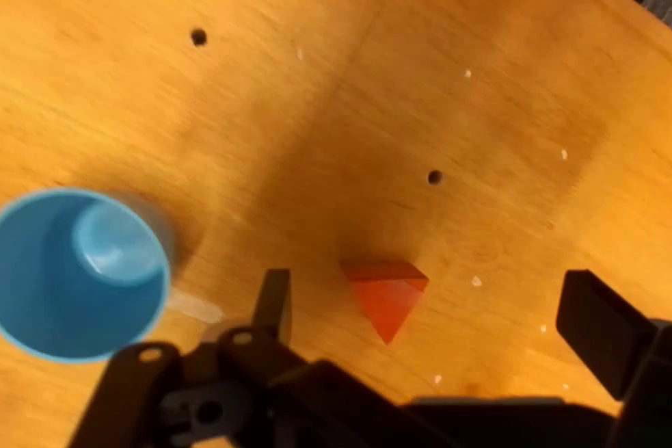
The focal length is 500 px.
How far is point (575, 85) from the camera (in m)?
0.315
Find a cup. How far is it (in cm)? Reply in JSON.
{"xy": [54, 301], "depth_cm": 23.3}
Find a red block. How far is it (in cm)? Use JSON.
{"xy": [388, 301], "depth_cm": 27.5}
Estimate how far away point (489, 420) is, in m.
0.091
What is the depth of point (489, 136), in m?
0.312
